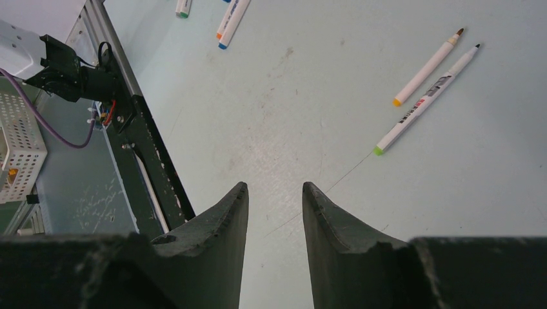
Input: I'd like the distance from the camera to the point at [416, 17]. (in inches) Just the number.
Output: 11.0
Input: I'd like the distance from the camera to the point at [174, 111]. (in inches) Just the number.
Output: 18.9
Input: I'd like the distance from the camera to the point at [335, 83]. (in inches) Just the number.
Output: 12.7
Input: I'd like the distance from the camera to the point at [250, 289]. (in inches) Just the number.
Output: 14.4
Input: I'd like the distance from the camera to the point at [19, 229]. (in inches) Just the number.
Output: 32.6
